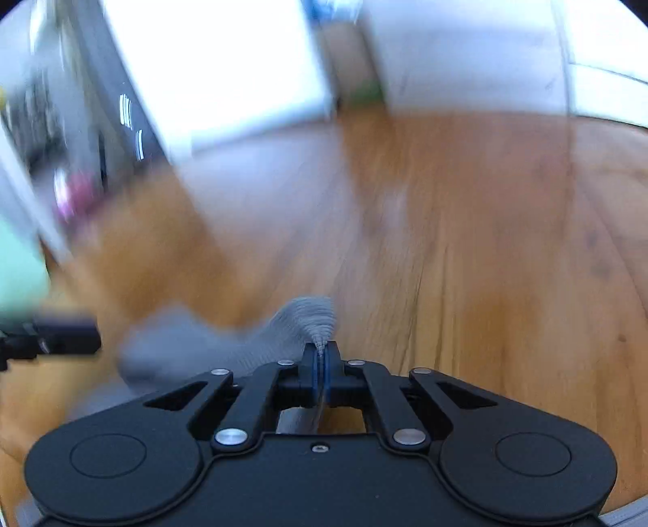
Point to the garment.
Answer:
(309, 316)

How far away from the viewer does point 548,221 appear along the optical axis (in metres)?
0.203

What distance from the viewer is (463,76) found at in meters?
0.507

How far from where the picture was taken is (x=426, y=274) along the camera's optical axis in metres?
0.207

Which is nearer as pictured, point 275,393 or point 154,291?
point 275,393

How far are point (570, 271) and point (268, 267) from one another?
25.3cm

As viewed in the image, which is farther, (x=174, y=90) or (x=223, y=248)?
(x=174, y=90)

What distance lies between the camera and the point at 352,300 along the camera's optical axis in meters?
0.212

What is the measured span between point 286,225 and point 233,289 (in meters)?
0.099

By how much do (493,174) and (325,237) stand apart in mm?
204

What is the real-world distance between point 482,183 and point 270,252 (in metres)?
0.232

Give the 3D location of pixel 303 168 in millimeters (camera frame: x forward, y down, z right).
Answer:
(451, -175, -21)

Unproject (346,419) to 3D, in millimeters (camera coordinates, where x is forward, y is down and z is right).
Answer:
(137, 66, 14)

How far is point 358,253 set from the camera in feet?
0.824

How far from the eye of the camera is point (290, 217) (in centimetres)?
33.6

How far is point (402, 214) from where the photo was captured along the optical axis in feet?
0.894

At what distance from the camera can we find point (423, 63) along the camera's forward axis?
1.726 feet

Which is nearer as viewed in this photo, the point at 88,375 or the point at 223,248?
the point at 88,375
